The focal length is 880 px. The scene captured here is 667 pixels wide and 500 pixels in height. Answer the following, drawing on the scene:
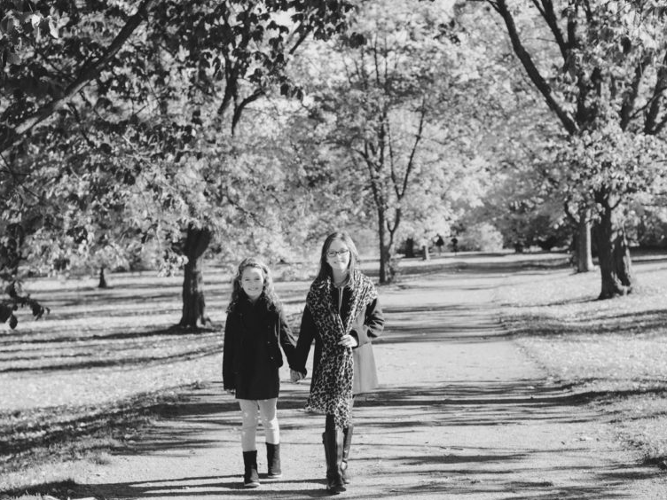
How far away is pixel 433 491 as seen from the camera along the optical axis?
6359 millimetres

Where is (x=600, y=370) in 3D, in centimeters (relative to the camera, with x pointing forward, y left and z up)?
(1273, -387, -174)

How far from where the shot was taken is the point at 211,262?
108 ft

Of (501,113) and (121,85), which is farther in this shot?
(501,113)

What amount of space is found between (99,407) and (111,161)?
11.7ft

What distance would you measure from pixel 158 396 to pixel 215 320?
51.9ft

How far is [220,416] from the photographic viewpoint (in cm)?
1011

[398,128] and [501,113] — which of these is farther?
[398,128]

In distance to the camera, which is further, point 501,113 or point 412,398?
point 501,113

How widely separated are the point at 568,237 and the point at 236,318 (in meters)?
66.0

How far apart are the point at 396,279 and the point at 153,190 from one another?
29.8m

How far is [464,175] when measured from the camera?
136 feet

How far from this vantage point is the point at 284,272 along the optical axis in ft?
83.0

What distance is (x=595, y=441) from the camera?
7.99 metres

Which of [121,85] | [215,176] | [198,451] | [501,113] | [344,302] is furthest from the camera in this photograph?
[501,113]

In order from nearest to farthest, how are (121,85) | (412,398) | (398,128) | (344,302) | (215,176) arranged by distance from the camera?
(344,302) → (412,398) → (121,85) → (215,176) → (398,128)

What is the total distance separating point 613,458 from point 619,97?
1840 cm

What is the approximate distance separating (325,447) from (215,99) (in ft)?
55.4

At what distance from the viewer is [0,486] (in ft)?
22.9

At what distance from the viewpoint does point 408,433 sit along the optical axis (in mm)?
8511

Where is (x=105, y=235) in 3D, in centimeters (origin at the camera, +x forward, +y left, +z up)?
(1646, 425, 27)

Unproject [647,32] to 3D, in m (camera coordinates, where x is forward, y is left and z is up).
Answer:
(13.93, -4.97, 3.45)

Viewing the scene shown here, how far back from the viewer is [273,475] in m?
6.96
